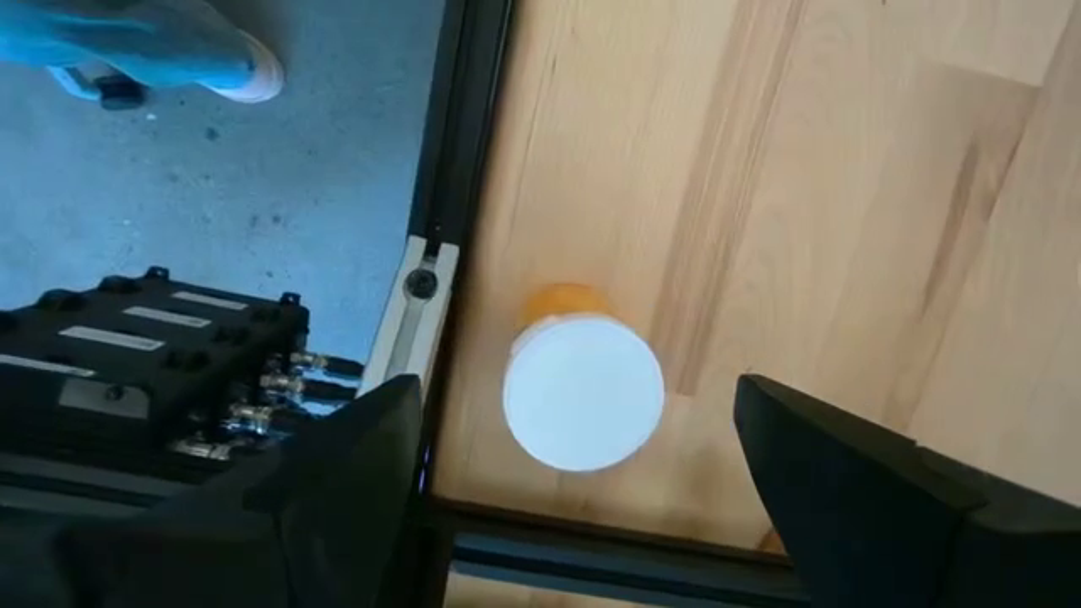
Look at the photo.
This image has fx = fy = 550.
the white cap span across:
1.7 in
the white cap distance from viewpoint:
5.8 in
